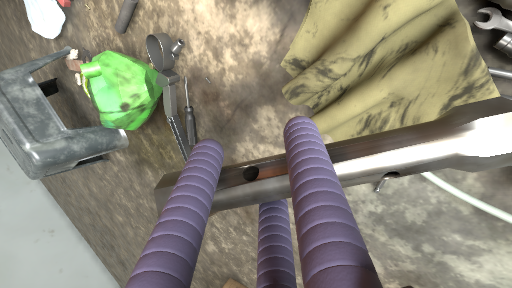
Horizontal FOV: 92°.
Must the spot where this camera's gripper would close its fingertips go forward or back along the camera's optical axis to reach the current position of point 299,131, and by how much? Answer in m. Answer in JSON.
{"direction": "back", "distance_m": 0.034}

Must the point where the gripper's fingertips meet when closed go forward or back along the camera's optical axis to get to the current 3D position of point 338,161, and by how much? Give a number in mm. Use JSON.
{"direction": "back", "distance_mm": 24}

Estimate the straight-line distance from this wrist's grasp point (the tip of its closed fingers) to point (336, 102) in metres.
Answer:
0.176

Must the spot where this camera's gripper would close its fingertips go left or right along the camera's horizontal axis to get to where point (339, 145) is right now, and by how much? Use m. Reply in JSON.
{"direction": "right", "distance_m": 0.038}

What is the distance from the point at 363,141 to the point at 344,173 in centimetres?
1.8

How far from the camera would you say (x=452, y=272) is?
1.044 feet

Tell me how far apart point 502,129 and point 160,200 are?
159 mm

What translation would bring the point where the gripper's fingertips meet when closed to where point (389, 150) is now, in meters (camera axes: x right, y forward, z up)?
(0.058, -0.027, 0.005)

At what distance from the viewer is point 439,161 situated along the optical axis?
11.1 cm

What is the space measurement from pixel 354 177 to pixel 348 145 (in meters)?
0.015

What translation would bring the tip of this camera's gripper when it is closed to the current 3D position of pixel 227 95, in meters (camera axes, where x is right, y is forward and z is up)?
(-0.049, 0.267, 0.087)

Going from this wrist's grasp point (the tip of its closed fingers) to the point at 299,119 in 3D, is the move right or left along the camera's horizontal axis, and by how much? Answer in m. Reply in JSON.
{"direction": "right", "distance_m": 0.018}

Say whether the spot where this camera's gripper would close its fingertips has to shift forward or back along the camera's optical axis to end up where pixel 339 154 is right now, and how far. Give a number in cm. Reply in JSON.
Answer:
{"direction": "back", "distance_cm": 2.3}

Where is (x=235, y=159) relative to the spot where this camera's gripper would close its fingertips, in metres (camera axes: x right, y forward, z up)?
(-0.041, 0.323, -0.021)

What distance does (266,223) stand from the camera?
0.410 ft

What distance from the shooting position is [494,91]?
0.670ft

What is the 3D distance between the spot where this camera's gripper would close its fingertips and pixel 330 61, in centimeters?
16.4

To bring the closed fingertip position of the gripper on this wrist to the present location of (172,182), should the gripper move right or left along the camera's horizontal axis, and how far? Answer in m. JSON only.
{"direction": "left", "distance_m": 0.047}

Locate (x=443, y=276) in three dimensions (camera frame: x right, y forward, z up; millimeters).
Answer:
(246, 328, -174)

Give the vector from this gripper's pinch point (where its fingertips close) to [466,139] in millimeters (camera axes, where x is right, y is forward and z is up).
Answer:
(88, -34, 10)
